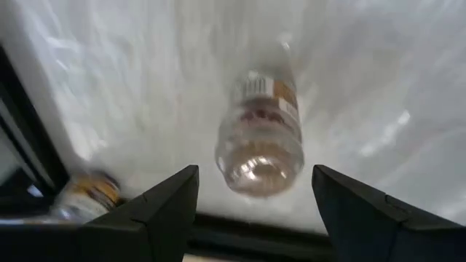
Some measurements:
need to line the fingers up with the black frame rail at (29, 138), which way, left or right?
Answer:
Left.
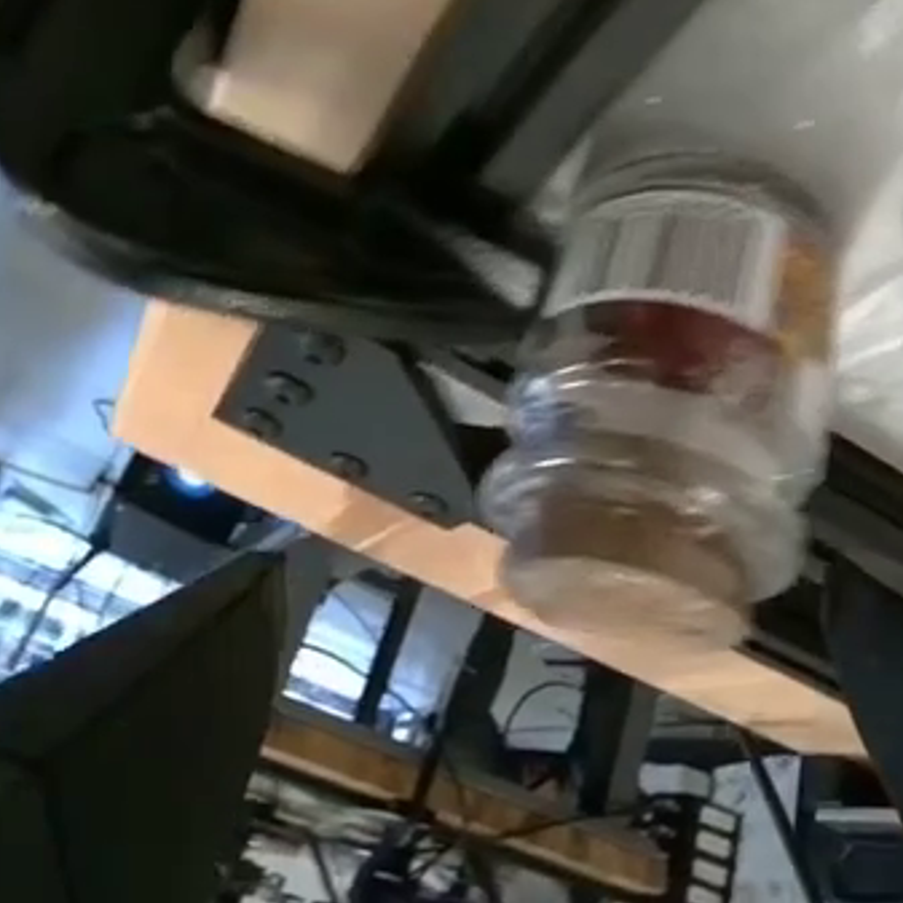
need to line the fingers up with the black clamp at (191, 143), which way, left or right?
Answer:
Left.
